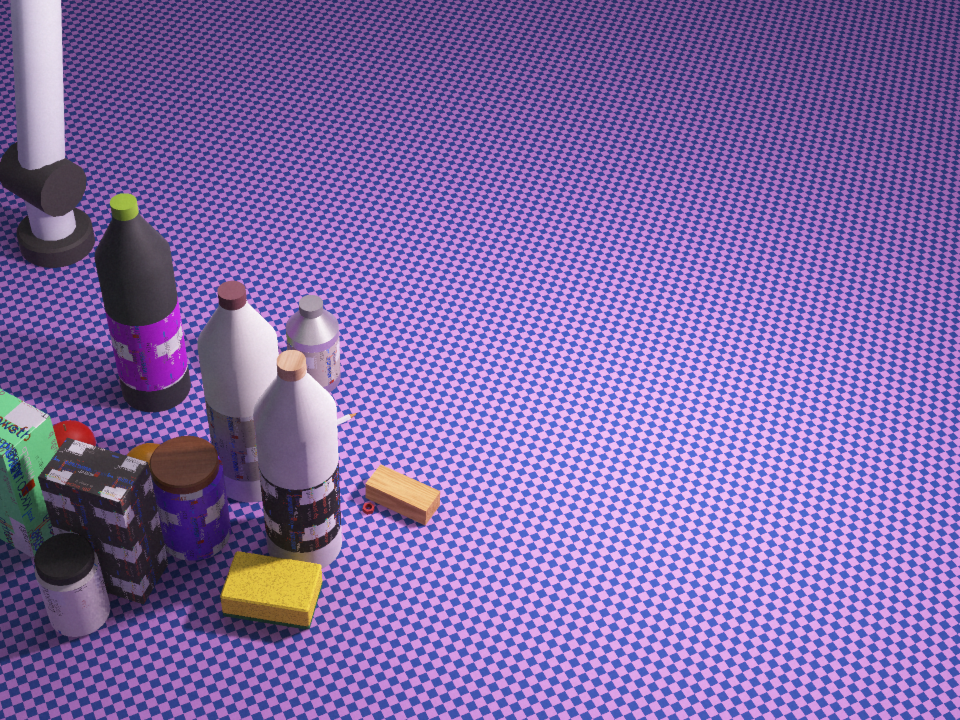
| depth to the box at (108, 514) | 144 cm. |
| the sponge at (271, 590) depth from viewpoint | 152 cm. |
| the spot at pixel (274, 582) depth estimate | 153 cm. |
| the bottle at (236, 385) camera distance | 151 cm. |
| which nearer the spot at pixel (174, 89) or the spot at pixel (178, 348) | The spot at pixel (178, 348). |
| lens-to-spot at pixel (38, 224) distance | 189 cm. |
